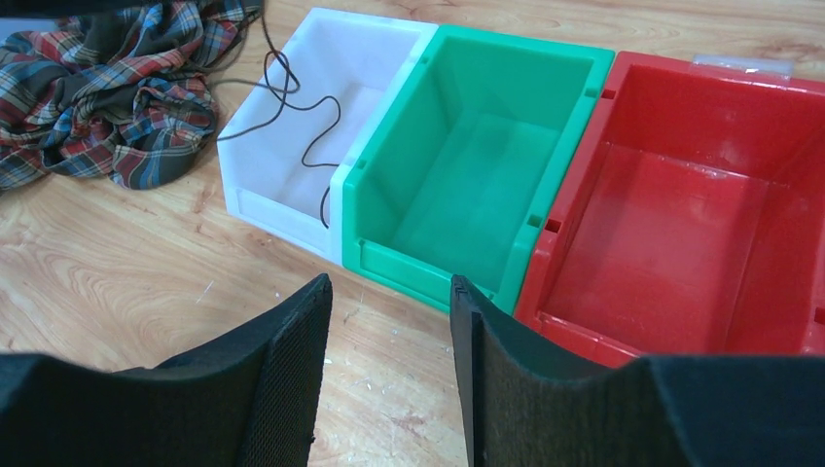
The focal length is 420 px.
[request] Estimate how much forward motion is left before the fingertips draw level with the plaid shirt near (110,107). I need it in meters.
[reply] That'd be 0.287 m.
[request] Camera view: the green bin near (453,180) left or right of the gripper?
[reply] I'd say right.
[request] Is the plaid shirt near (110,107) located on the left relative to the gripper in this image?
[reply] Yes
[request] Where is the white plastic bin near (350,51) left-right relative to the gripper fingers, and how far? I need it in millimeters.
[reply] My estimate is 45 mm to the left.
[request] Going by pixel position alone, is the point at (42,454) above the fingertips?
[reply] No.
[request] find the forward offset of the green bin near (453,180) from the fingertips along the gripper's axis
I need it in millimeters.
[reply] Approx. 163 mm.
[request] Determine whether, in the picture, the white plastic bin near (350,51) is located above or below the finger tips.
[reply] The white plastic bin near (350,51) appears above the finger tips in the picture.
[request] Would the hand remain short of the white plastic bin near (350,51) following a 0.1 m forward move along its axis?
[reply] Yes
